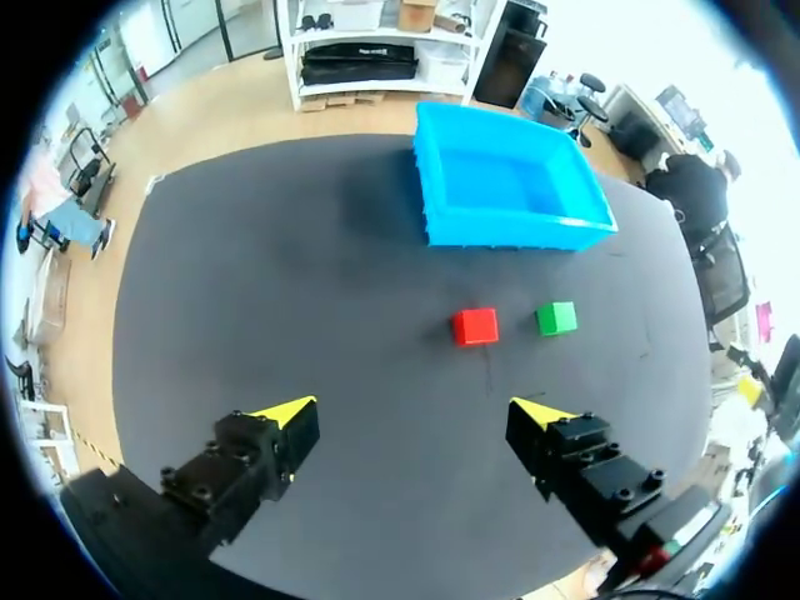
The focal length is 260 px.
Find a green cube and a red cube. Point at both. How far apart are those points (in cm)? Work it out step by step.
Green cube: pixel (556, 318), depth ≈ 23.4 cm
Red cube: pixel (476, 324), depth ≈ 22.2 cm
Offset across the image ≈ 8.8 cm
Depth offset = 23.4 - 22.2 = 1.2 cm
Total distance = √(offset across the image² + depth offset²) = √(8.8² + 1.2²) = 8.9 cm
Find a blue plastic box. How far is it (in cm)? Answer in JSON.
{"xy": [509, 180], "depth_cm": 30.5}
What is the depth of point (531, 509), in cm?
20.4
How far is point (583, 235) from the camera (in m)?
0.250
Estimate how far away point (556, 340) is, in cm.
25.8
